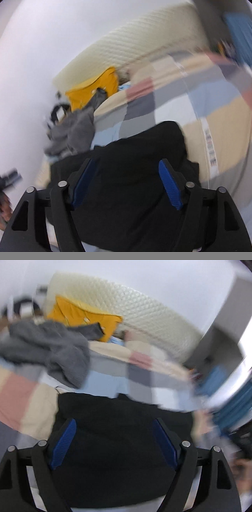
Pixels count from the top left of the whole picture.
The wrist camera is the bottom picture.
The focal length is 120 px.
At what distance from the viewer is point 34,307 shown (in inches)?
28.87

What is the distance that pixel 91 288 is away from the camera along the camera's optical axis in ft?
2.438

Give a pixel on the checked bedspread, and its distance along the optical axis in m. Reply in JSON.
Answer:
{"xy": [14, 399], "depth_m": 0.291}

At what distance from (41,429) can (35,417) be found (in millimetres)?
51

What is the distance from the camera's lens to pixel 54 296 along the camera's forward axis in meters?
0.703

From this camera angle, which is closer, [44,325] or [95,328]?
[44,325]

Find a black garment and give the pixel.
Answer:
(115, 434)

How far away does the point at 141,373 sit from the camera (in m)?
0.746

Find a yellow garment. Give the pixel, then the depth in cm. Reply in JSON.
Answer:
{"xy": [84, 316], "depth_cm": 80.1}

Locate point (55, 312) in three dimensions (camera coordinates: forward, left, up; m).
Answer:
(0.705, 0.559, 0.608)

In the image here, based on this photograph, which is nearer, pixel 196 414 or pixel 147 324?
pixel 196 414

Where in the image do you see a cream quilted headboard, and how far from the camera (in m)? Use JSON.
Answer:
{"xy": [144, 316], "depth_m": 0.979}

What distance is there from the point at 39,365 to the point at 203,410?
1.133 meters

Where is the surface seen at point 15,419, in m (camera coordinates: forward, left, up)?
(0.250, 0.352, -0.107)

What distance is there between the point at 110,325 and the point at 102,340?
0.519 feet

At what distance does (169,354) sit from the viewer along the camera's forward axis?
1.141 meters

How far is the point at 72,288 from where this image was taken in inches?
27.68

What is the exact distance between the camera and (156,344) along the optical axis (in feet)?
3.847

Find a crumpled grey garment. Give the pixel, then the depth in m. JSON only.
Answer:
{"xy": [47, 350], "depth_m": 0.463}

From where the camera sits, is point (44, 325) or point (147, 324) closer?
point (44, 325)

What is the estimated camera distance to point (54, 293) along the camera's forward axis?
68.1cm

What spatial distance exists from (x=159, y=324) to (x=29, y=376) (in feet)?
3.743
